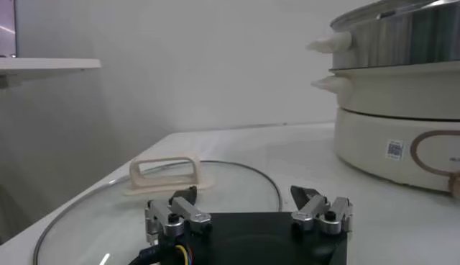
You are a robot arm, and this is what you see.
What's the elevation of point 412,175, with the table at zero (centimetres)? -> 2.4
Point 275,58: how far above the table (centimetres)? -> 18.7
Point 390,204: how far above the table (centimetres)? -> 0.0
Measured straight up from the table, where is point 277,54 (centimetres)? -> 19.6
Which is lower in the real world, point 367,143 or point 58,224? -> point 58,224
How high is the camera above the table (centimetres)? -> 16.1
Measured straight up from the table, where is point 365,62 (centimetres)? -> 15.8
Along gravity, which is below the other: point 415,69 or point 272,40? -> point 415,69
